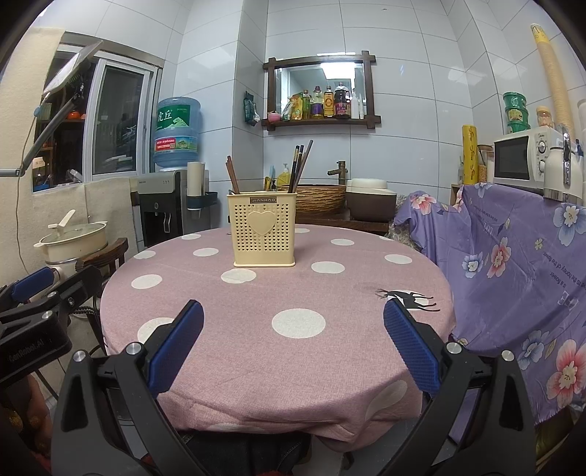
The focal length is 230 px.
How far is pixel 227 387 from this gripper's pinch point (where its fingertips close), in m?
0.135

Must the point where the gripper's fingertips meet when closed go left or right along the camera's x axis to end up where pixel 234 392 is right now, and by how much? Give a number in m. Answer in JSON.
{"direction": "left", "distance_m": 0.056}

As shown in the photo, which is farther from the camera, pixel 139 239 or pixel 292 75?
pixel 292 75

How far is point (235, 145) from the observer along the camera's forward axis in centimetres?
114.7

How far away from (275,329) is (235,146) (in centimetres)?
111.3

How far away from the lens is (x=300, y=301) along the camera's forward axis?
342 mm

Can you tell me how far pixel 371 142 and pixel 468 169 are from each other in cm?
63.4

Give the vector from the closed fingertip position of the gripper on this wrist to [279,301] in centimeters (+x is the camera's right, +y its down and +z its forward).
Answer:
(-2.3, 6.5, 21.3)

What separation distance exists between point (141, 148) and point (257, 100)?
81.1 centimetres

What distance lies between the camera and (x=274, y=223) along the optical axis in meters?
0.454

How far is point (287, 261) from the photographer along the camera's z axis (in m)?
0.481

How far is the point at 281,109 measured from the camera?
1392 millimetres

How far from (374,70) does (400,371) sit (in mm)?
1614

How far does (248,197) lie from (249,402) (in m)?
0.361

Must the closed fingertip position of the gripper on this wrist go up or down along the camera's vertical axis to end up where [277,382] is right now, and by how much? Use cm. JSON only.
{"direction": "down", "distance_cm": 10.6}

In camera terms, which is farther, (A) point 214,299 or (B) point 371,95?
(B) point 371,95

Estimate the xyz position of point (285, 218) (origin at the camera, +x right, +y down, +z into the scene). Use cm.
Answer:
(-1.7, -3.6, 45.3)

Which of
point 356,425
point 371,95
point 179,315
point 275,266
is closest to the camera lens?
point 179,315

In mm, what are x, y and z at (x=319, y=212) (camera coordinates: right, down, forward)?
(124, -117, 1078)

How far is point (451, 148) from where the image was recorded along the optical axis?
1.119 meters

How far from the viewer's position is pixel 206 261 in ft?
1.652

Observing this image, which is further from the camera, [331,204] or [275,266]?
[331,204]

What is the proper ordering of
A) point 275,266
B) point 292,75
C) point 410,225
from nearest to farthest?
point 275,266, point 410,225, point 292,75

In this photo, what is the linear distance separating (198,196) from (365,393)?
1047mm

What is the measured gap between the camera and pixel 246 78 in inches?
44.19

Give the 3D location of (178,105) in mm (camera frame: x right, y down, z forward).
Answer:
(-590, -674, 903)

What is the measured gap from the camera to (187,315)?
3.51 inches
